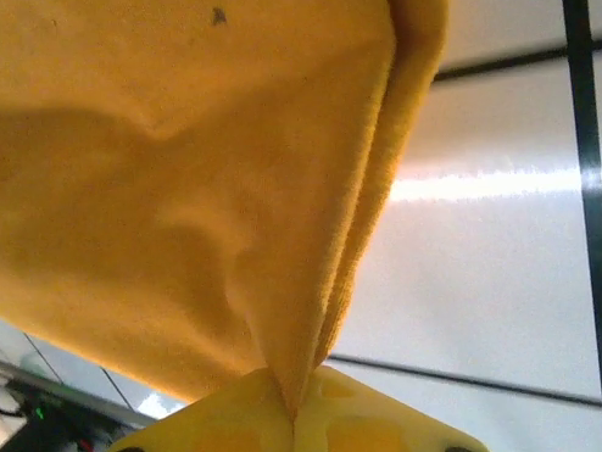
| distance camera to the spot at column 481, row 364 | 6 in |
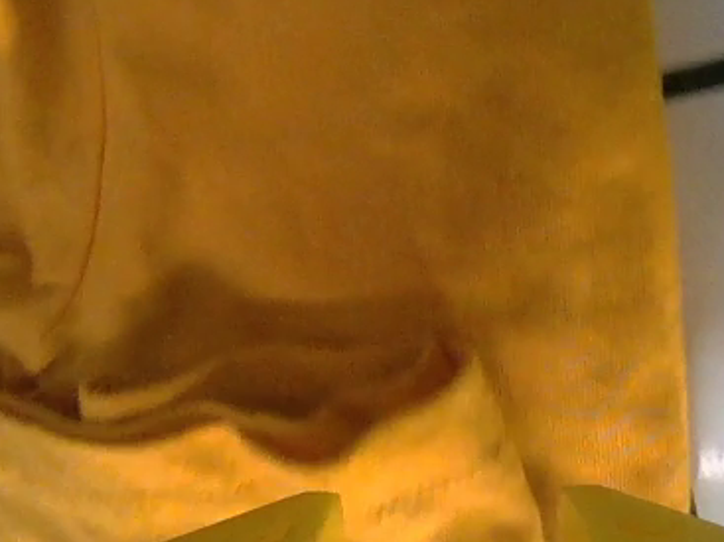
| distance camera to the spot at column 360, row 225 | 5 in |
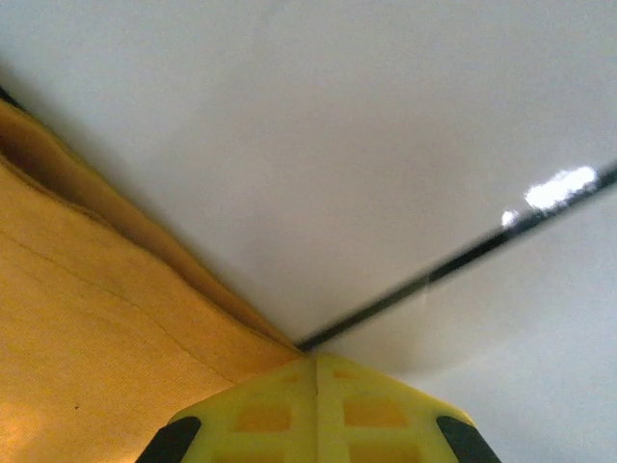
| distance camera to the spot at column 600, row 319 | 3 in |
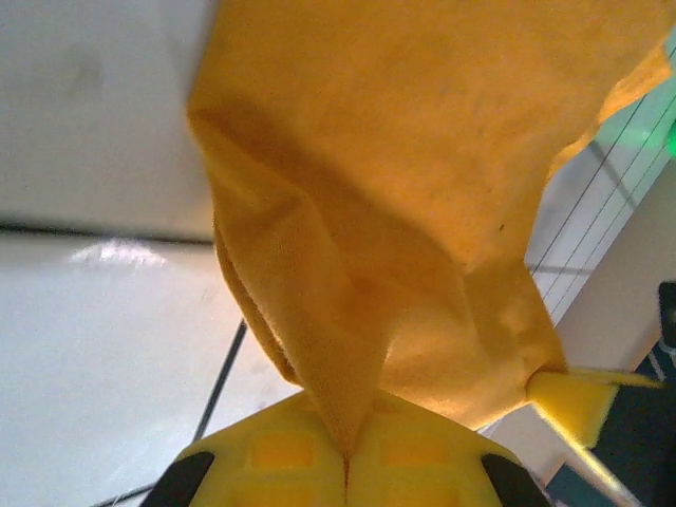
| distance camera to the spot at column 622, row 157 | 14 in |
